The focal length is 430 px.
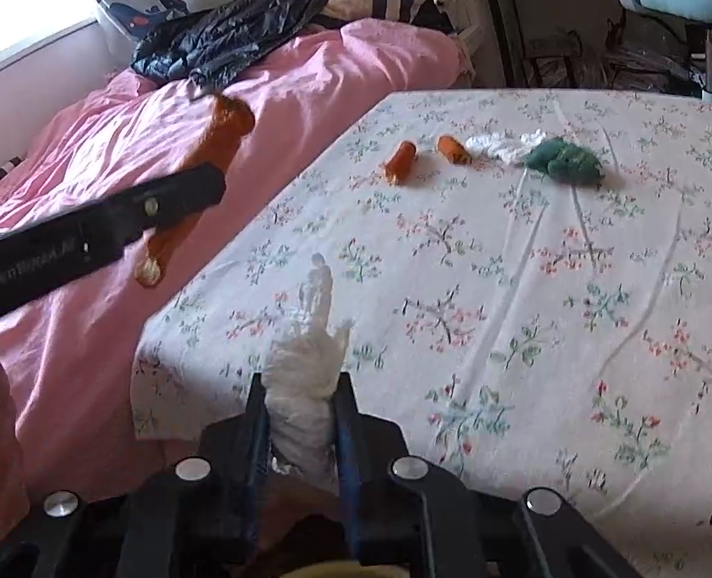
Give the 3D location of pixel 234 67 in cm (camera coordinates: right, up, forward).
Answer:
(-22.6, 43.5, 74.2)

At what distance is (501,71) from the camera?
129.3 cm

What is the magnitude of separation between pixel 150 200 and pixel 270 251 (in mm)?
224

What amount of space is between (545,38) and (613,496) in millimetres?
1819

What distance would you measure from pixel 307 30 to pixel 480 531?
951 millimetres

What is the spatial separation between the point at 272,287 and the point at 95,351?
0.522ft

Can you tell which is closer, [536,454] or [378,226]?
[536,454]

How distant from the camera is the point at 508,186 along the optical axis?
1.131 ft

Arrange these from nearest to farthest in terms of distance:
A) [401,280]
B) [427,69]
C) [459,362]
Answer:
[459,362] → [401,280] → [427,69]

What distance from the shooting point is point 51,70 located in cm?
114.4

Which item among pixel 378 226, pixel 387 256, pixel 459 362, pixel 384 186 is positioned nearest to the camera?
pixel 459 362

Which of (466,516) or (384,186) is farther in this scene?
(384,186)

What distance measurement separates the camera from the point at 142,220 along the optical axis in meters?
0.128

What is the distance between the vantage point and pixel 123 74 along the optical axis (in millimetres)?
1185

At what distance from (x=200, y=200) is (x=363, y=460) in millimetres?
116

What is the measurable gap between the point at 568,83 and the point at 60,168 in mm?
1614

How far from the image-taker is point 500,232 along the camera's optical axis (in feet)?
0.987

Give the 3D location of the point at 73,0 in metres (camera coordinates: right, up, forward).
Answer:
(-1.083, 1.170, 1.156)

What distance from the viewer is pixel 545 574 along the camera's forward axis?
51mm

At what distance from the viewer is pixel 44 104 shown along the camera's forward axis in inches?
45.38

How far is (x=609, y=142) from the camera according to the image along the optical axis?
1.175 feet

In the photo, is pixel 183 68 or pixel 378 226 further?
pixel 183 68

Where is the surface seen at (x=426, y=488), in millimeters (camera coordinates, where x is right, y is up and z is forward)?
(14, -36, 73)
